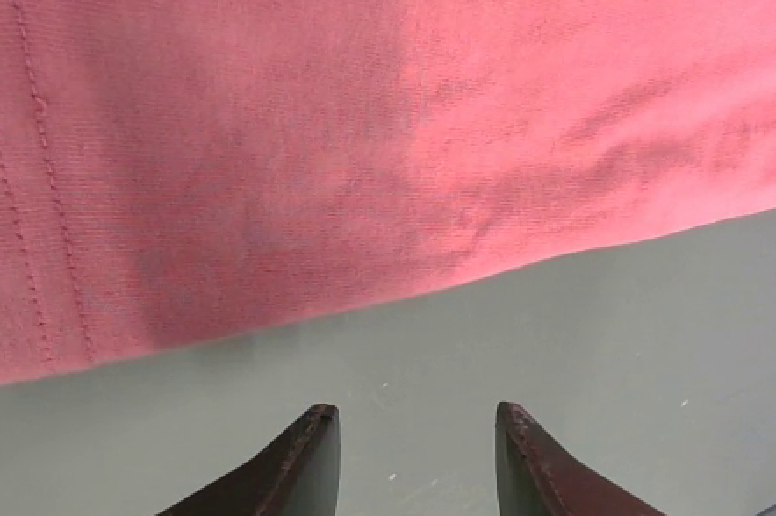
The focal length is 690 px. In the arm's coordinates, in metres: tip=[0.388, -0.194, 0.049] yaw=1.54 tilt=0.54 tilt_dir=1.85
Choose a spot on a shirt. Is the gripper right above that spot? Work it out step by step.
Shirt: pixel (367, 86)
Going straight down, the gripper lands at: (349, 332)
Offset right in the picture ~ 0.005 m
Offset up in the picture ~ 0.065 m
Picture right, in the arm's axes = (cos(yaw), sin(yaw)) = (cos(1.54), sin(1.54)) = (0.031, 1.000)
Picture up, in the arm's axes = (-sin(yaw), cos(yaw)) = (-1.000, 0.031)
Move = offset right * picture right + offset up * picture up = 0.005 * (0.031, 1.000) + 0.065 * (-1.000, 0.031) = (-0.065, 0.007) m
Goal = tip + move = (0.388, -0.194) + (-0.065, 0.007) = (0.323, -0.187) m
Distance to move = sqrt((-0.065)**2 + 0.007**2) = 0.065 m
Lined up (within 0.02 m)? 0.065 >= 0.02, so no
